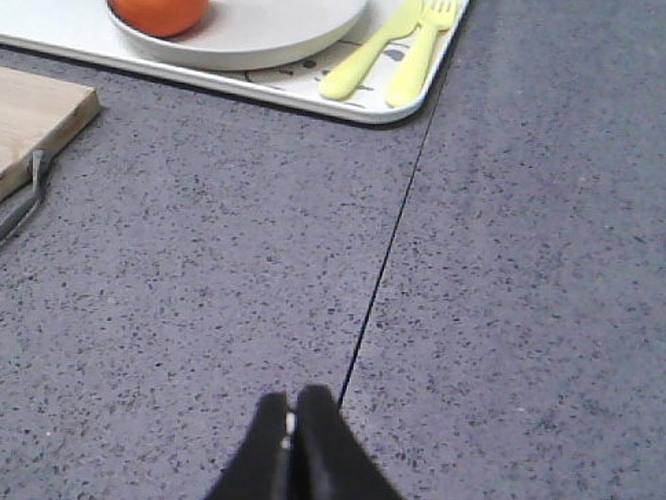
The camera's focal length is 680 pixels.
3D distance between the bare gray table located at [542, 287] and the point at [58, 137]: 287 mm.
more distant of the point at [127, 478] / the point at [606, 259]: The point at [606, 259].
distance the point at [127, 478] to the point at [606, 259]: 256 mm.
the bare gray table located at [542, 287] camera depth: 344 mm.
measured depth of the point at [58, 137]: 400 mm.
